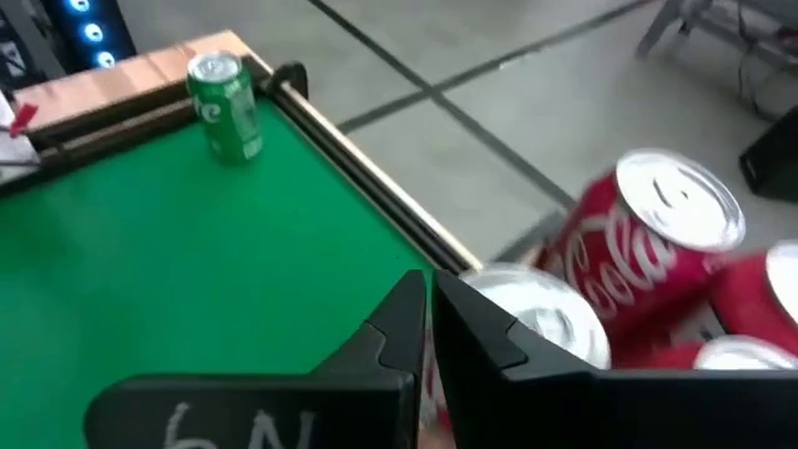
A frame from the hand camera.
Prompt: If a level laser beam moves downward across the image from its top, which of the green can @ (x=220, y=80) or the red cola can @ (x=641, y=245) does it cross first?
Response: the green can

Prompt: After flipping this image so top swaps with bottom, is the red cola can @ (x=641, y=245) on the right or left?
Response: right

Prompt: Which direction, right or left, should a viewer glance to move from the green can @ (x=220, y=80) over to the red cola can @ (x=641, y=245) in this picture?
Response: right

Prompt: Reading the image from its top edge downward, does the red cola can @ (x=641, y=245) come after the green can @ (x=220, y=80)?
Response: yes

